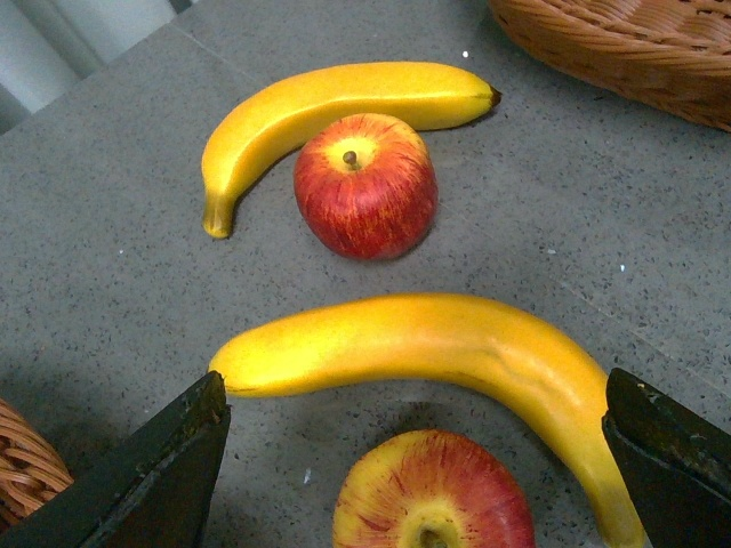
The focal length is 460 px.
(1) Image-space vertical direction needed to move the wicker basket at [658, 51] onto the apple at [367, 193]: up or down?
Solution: down
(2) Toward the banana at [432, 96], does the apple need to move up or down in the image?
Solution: up
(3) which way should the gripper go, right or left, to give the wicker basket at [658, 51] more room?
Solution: left
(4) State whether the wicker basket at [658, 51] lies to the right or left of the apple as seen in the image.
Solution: right
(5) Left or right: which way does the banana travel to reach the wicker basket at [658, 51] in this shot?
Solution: right
